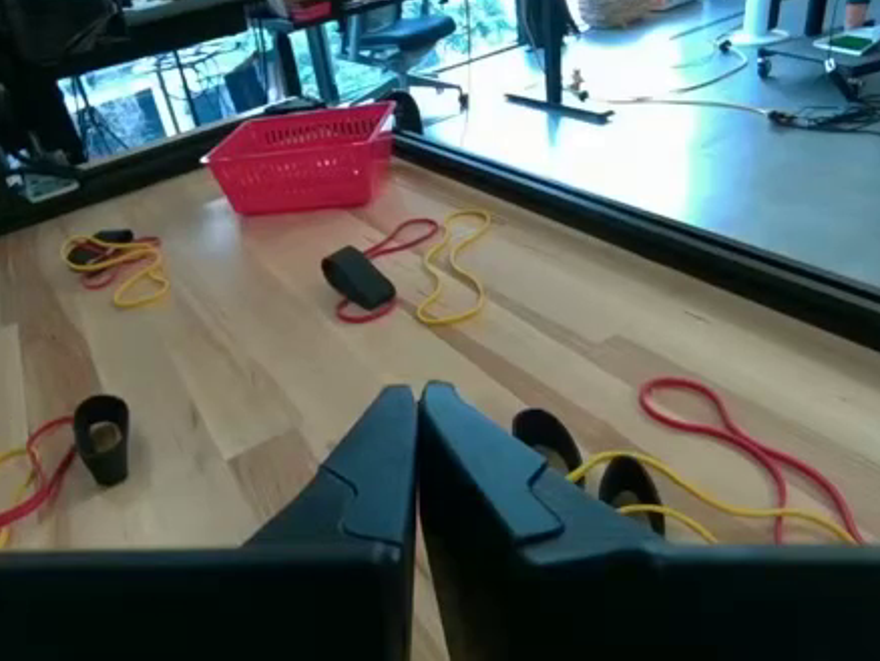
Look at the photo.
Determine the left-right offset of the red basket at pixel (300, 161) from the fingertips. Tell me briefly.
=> 0.060 metres left to line up with the red basket.
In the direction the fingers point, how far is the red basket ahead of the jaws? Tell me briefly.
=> 0.441 metres or so.
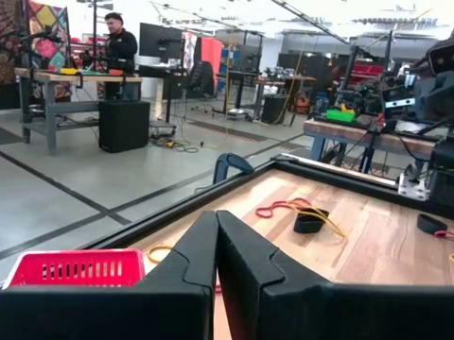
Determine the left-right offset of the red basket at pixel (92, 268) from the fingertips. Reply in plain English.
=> 0.105 metres left to line up with the red basket at pixel (92, 268).
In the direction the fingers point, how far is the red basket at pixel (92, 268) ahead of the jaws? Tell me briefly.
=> 0.148 metres or so.
